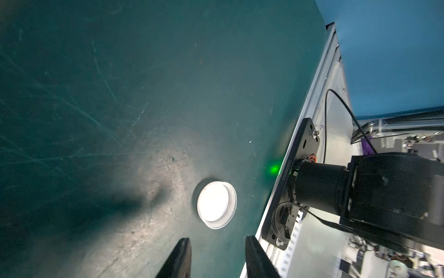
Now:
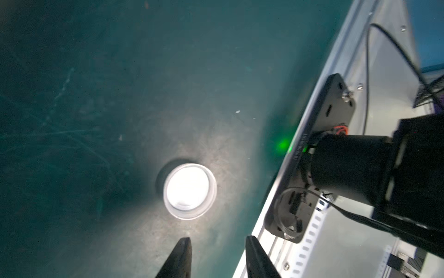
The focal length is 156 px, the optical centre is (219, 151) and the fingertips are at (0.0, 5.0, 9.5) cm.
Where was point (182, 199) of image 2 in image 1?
[210, 211]
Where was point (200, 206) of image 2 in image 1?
[222, 217]
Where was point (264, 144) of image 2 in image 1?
[265, 168]
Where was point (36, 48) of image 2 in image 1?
[125, 85]
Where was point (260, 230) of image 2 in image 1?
[258, 238]
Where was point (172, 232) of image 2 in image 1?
[203, 239]
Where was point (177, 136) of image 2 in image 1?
[209, 159]
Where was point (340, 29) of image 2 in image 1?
[310, 87]
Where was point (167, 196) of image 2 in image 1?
[200, 207]
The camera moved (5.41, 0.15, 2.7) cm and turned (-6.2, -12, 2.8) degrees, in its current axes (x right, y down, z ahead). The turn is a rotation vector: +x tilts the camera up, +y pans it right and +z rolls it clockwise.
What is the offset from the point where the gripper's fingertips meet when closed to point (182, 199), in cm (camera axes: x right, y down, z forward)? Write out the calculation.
Same point in image 1: (210, 211)
Lens distortion: small
Corrected for the turn = (210, 211) rotated by (6.2, 12, -2.8) degrees = (245, 192)
Parallax in x = 245 − 182 = 63 px
Pixels from centre = 245 − 219 = 26 px
Depth = (focal length × move right − pixels from centre × move ahead) ÷ parallax = (156 × 5.41 − 26 × 2.7) ÷ 63 = (843.96 − 70.2) ÷ 63 = 773.76 ÷ 63 = 12.3 cm
Right of the camera ≈ -2.9 cm
Down from the camera ≈ 3.6 cm
Offset = (right, down, depth) − fingertips = (-2.9, 3.6, 12.3) − (0.0, 5.0, 9.5) = (-2.9, -1.4, 2.8) cm
Between the fingers? no
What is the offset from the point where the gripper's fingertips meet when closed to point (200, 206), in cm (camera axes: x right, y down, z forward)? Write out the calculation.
Same point in image 1: (222, 217)
Lens distortion: small
Corrected for the turn = (222, 217) rotated by (6.2, 12, -2.8) degrees = (257, 198)
Parallax in x = 257 − 200 = 57 px
Pixels from centre = 257 − 219 = 38 px
Depth = (focal length × move right − pixels from centre × move ahead) ÷ parallax = (156 × 5.41 − 38 × 2.7) ÷ 57 = (843.96 − 102.6) ÷ 57 = 741.36 ÷ 57 = 13.0 cm
Right of the camera ≈ -1.6 cm
Down from the camera ≈ 4.3 cm
Offset = (right, down, depth) − fingertips = (-1.6, 4.3, 13.0) − (0.0, 5.0, 9.5) = (-1.6, -0.7, 3.5) cm
Between the fingers? no
